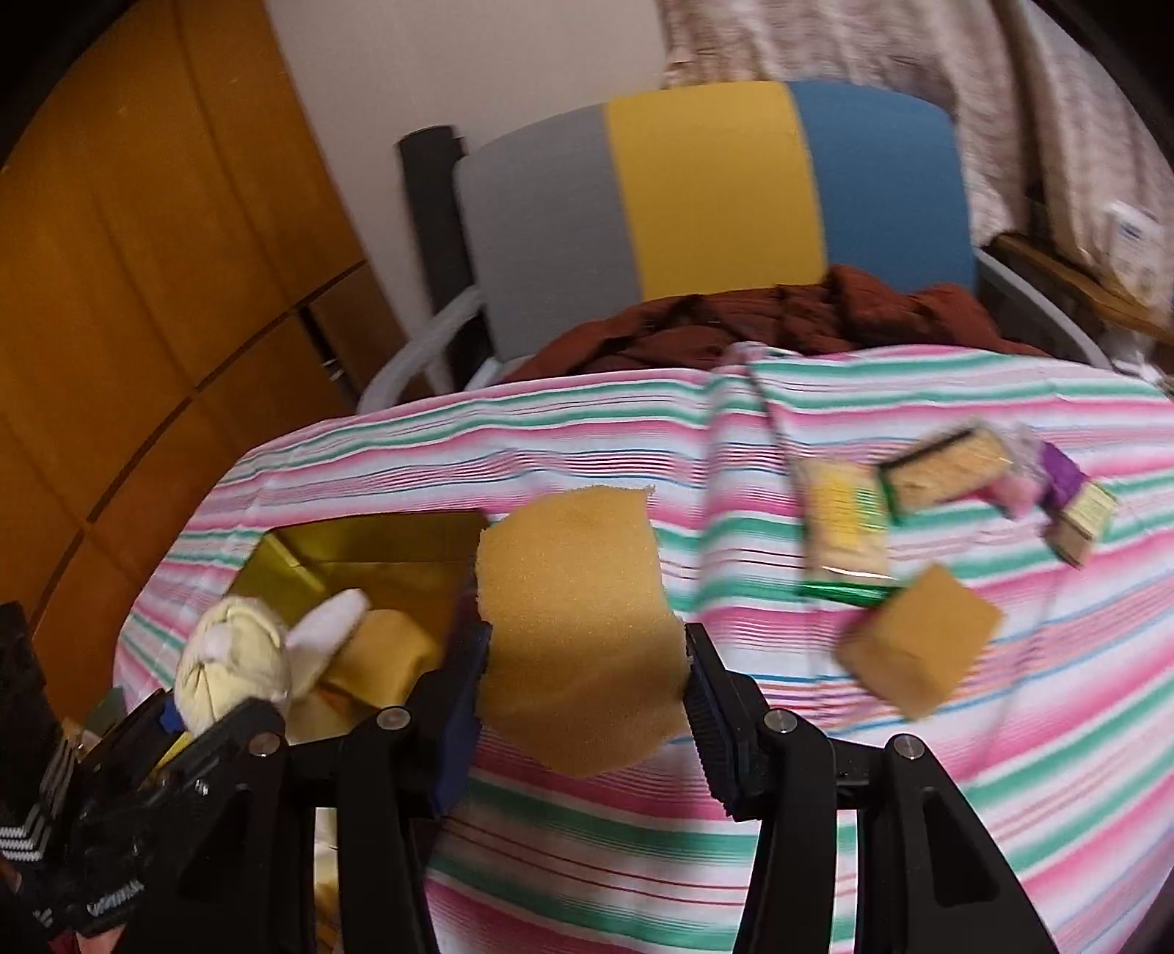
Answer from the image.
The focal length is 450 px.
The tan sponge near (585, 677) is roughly 1.8 inches across.
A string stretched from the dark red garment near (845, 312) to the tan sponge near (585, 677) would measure 26.6 inches.
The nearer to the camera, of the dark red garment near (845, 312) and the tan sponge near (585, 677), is the tan sponge.
